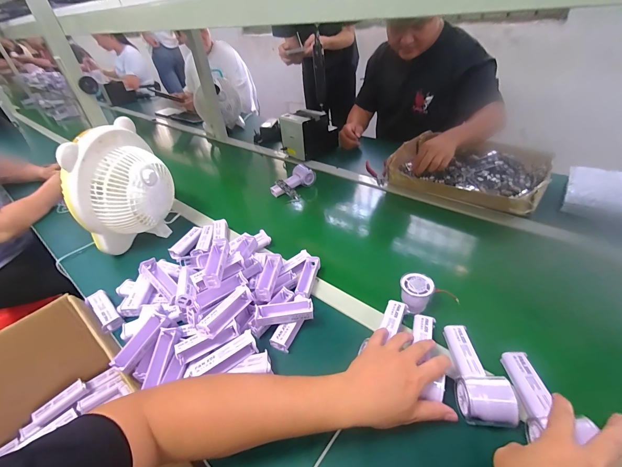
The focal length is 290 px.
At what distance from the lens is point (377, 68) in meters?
1.26

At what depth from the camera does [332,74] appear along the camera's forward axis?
163.7 cm

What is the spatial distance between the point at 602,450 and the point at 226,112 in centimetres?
147.0

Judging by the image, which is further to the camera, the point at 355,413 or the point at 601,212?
the point at 601,212

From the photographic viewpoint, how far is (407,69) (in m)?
1.19

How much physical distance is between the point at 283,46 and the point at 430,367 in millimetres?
1438

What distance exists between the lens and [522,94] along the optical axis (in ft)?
5.35

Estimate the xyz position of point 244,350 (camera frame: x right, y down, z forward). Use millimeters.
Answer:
(-107, 188, 471)

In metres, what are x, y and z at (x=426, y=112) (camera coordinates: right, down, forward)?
(0.444, -0.464, 1.129)

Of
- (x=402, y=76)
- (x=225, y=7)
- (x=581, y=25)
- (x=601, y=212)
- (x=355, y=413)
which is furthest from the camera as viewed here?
(x=581, y=25)

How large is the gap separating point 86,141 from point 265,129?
765 mm

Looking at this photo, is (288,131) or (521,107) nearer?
(288,131)

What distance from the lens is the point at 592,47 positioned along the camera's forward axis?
4.580 ft

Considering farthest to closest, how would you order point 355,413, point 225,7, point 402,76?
point 402,76
point 225,7
point 355,413

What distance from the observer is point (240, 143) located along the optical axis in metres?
1.31

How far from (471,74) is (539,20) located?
1005 millimetres

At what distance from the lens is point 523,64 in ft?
5.20

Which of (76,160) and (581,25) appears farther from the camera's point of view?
(581,25)

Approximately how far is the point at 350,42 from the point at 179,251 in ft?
4.40

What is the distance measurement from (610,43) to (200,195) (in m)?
2.28

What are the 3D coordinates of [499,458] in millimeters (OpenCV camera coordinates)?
(189, 225, 294)

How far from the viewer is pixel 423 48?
3.674 ft

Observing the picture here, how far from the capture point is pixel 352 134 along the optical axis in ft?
3.56
